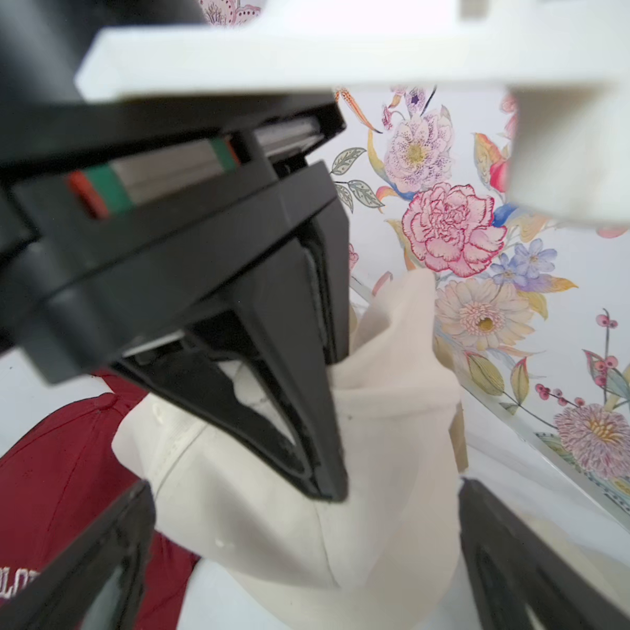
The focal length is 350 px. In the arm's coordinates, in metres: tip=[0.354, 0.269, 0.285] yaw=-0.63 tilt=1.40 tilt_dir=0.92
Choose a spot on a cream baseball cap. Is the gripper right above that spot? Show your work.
Cream baseball cap: at (304, 534)
Going straight down, the gripper lands at: (308, 503)
Offset right in the picture ≈ 0.004 m
Offset up in the picture ≈ 0.003 m
Picture right, in the arm's axes = (cos(yaw), sin(yaw)) = (cos(-0.63), sin(-0.63)) = (0.808, -0.589)
Picture up, in the arm's axes = (-sin(yaw), cos(yaw)) = (0.589, 0.808)
Move = offset right × picture right + offset up × picture up = 0.004 × (0.808, -0.589) + 0.003 × (0.589, 0.808) = (0.005, 0.000) m
Goal = tip + move = (0.354, 0.269) + (0.005, 0.000) = (0.359, 0.269) m
Length of the move = √(0.005² + 0.000²) = 0.005 m
Lined up (within 0.02 m)? 0.005 < 0.02, so yes
